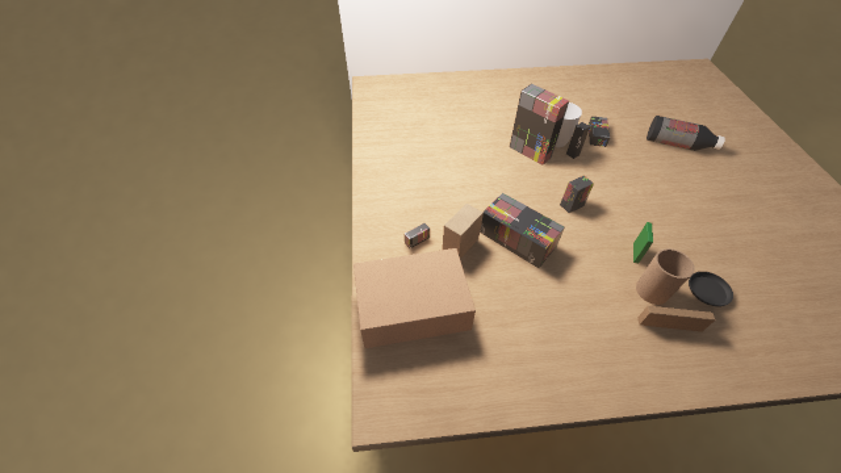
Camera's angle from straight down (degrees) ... 39
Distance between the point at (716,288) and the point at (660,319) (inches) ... 6.6
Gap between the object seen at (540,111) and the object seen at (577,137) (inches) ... 1.6
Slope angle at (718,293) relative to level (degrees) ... 1
